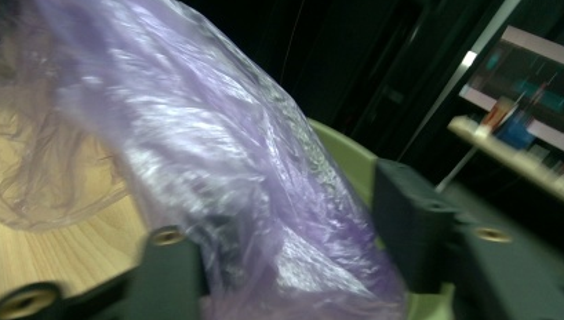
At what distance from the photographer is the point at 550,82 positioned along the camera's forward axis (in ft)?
4.596

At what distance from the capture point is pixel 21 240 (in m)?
0.292

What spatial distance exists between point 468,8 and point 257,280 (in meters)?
2.176

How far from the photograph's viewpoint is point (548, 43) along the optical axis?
1.397 meters

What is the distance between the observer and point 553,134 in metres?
1.407

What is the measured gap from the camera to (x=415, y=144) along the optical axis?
1984 millimetres

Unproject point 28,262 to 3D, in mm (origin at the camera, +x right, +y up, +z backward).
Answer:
(-236, -96, -278)

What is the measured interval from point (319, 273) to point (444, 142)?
6.785 feet

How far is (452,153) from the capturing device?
186.1 cm

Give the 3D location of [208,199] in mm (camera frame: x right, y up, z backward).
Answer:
(-21, -11, -86)

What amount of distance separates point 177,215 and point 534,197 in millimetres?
2099

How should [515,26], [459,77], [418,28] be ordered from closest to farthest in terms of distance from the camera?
[418,28]
[515,26]
[459,77]

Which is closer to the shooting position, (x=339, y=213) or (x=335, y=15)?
(x=339, y=213)

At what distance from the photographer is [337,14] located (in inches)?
57.91

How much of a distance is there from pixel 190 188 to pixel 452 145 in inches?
81.92

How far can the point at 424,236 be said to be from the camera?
0.236 feet

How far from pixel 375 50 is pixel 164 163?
5.253 ft

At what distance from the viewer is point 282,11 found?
1427mm

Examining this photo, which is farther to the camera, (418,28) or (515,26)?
(515,26)

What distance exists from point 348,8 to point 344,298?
159.5 cm

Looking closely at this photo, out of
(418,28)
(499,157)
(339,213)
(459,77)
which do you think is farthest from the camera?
(459,77)

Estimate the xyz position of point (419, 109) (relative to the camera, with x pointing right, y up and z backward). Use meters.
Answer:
(0.927, 0.338, -1.997)
